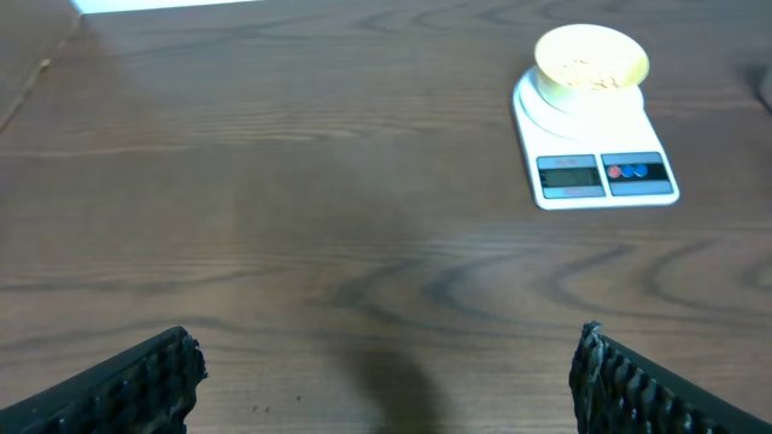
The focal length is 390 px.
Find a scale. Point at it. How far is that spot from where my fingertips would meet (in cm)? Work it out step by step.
Where the fingertips would meet: pixel (385, 356), depth ≈ 9.5 cm
Scale: pixel (531, 115), depth ≈ 46.5 cm
Forward = object depth − fingertip depth = 46.5 − 9.5 = 37.0 cm
Right of the fingertips ≈ 17.0 cm
Down from the fingertips ≈ -15.6 cm
Straight-line distance = √(forward² + right² + down²) = √(37.0² + 17.0² + (-15.6)²) = 43.6 cm
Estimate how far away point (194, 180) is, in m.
0.481
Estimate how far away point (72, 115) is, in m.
0.560
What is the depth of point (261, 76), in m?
0.581
